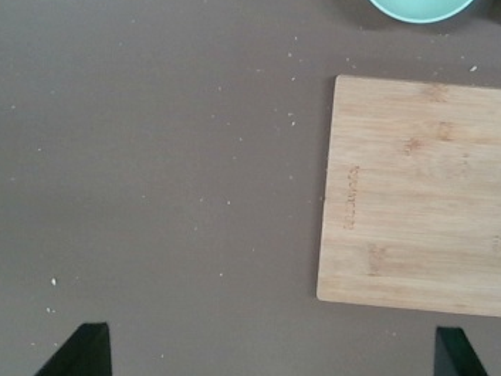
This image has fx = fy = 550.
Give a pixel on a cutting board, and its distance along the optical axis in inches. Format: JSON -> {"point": [453, 195], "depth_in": 21.4}
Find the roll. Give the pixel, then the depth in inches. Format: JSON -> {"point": null, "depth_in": null}
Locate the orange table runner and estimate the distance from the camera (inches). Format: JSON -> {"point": null, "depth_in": null}
